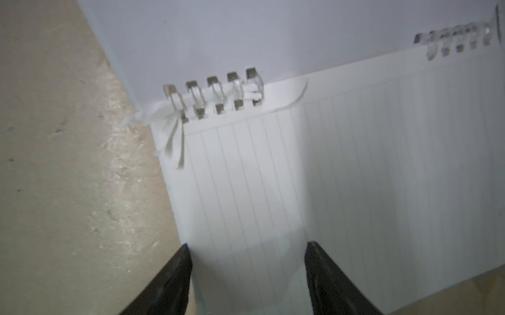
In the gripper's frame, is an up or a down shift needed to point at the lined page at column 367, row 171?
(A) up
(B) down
(A) up
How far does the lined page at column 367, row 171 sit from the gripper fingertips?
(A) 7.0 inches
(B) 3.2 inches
(B) 3.2 inches
